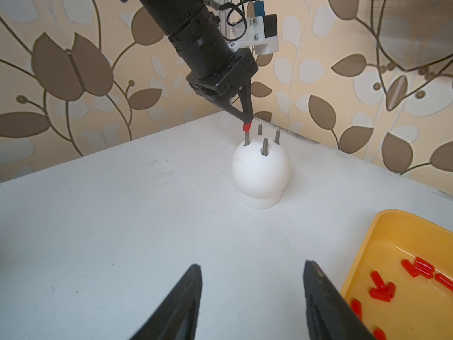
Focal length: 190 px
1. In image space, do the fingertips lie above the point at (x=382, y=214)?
No.
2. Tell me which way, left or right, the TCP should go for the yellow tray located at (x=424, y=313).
Right.
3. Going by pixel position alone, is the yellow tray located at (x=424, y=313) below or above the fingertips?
Below.
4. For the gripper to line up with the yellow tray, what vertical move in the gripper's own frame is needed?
Down by 17.9 centimetres.
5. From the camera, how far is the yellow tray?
~24.4 centimetres.
